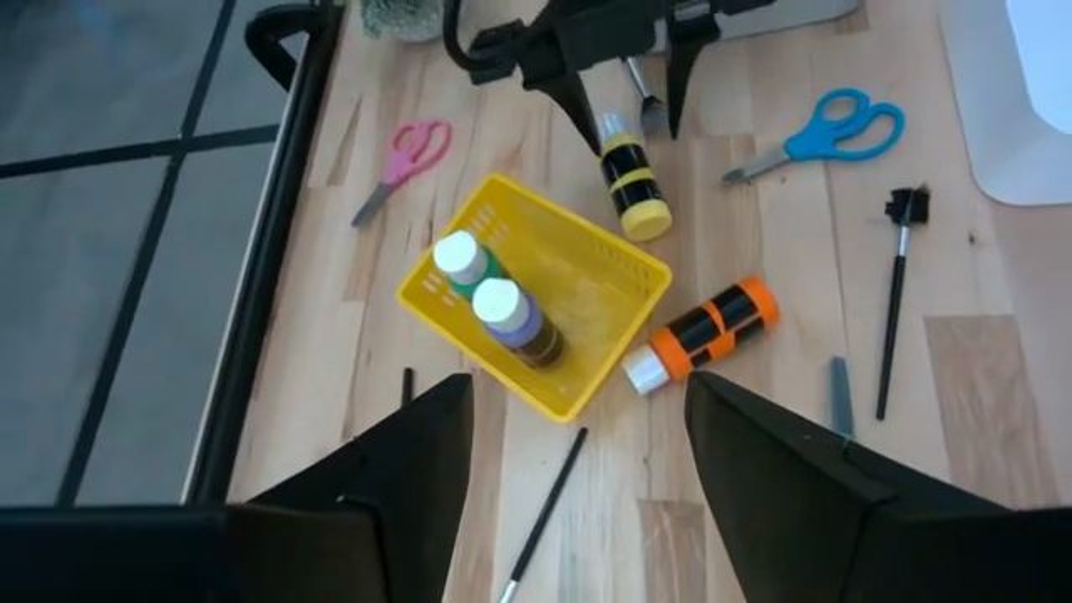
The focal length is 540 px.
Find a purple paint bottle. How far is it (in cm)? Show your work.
Pixel: (511, 317)
Opposite edges: (502, 342), (534, 303)
Size in the image = sqrt((534 - 502)^2 + (342 - 303)^2) = 50 px
True size ≈ 2.9 cm
Distance from the camera = focal length * true size / size in the image = 540 * 2.9 / 50 = 31.3 cm
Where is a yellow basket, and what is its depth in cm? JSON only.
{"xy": [597, 283], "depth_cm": 39.1}
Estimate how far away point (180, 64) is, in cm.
221.1
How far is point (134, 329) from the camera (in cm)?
177.2
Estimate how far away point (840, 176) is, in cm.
36.9
